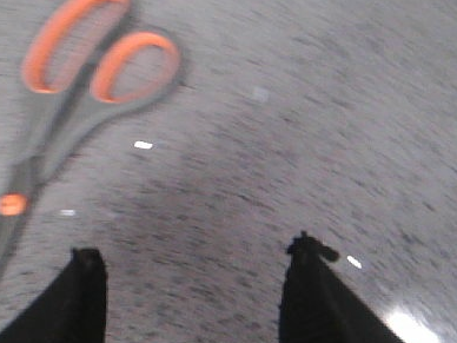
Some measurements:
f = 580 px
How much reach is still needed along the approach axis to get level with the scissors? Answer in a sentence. Along the tool axis, the scissors sits beyond the tool tip by 18.2 cm.
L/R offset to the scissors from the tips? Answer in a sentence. Centering the tool tip on the scissors calls for a sideways translation of 6.0 cm left.
